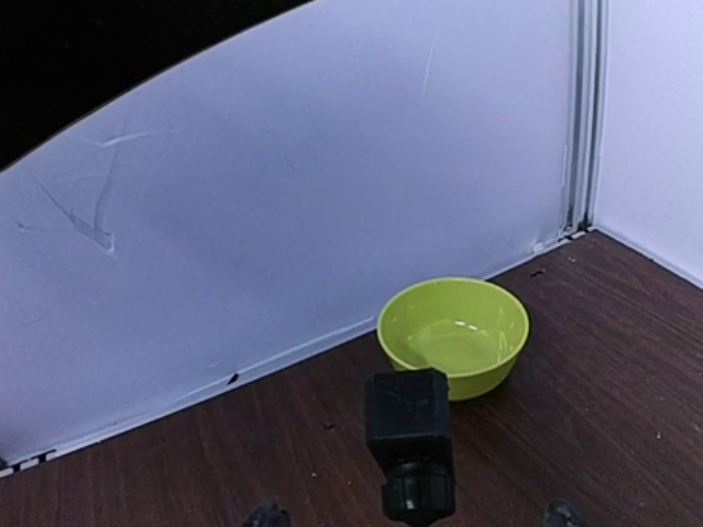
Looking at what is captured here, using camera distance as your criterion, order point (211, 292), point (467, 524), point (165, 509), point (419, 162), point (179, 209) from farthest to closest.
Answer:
point (419, 162), point (211, 292), point (179, 209), point (165, 509), point (467, 524)

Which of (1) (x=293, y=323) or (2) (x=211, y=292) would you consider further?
(1) (x=293, y=323)

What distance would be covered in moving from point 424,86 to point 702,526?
419 mm

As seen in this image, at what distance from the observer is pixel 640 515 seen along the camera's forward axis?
0.260 m

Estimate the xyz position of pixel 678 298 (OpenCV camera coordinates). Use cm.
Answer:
(31.7, 3.5, 42.5)

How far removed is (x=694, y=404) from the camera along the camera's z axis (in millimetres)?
321

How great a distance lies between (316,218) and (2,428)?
0.371 meters

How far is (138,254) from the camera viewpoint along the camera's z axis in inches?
15.61

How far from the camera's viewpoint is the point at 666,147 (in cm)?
45.5

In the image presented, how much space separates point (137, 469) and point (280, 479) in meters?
0.117

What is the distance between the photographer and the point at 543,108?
51.4cm

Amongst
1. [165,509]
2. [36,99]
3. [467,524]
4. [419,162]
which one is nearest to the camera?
[36,99]

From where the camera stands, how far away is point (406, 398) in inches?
6.19

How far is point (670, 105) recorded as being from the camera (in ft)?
1.416

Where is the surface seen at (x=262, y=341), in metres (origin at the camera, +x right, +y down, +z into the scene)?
(-0.088, 0.076, 0.490)

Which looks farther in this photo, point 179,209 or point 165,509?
point 179,209

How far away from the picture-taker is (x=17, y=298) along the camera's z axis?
0.361 metres

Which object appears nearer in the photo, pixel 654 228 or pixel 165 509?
pixel 165 509

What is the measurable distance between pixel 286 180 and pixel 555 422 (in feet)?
0.949

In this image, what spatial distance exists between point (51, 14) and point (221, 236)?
0.314 metres

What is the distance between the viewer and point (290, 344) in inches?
19.94

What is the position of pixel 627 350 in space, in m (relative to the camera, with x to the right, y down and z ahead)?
(0.231, 0.075, 0.383)

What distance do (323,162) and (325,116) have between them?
0.041m
